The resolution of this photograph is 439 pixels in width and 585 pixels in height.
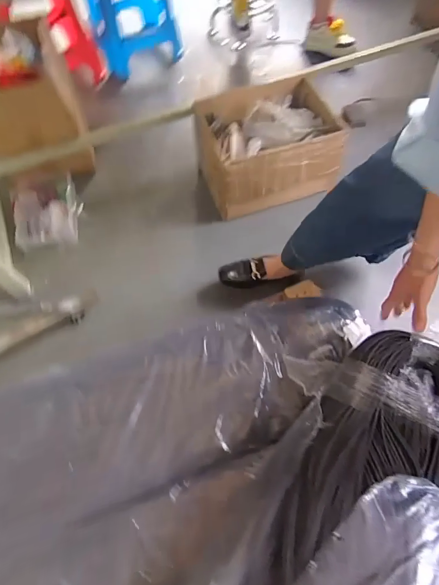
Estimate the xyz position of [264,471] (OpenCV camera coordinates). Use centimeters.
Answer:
(7.8, 31.4, 60.4)

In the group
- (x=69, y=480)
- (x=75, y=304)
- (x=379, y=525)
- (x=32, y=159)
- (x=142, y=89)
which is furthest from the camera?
(x=142, y=89)

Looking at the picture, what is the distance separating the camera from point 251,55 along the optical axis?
1.69 m

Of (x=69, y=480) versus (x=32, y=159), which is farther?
(x=32, y=159)

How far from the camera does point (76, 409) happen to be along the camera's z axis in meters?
0.70

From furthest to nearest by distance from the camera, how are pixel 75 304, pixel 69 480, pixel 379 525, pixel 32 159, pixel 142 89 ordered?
pixel 142 89, pixel 32 159, pixel 75 304, pixel 69 480, pixel 379 525

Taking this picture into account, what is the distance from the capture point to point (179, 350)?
74.7 cm

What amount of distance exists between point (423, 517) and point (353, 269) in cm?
69.6

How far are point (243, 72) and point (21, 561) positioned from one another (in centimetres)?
192.4

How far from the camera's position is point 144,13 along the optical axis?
1699 millimetres

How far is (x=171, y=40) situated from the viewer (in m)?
1.59

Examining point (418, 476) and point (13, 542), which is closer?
point (418, 476)

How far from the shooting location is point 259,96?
3.757ft

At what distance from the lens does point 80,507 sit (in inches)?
23.82

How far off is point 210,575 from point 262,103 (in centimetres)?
115.7

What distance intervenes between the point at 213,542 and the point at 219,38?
2.02m

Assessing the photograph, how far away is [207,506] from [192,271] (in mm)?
805

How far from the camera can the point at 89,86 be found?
4.840 ft

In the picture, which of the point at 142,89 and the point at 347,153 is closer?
the point at 347,153

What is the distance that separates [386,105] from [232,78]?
721 mm

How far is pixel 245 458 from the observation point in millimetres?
646

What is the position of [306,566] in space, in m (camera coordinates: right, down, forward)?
(0.117, 0.370, 0.466)

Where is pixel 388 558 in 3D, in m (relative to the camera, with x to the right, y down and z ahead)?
(0.224, 0.350, 0.455)
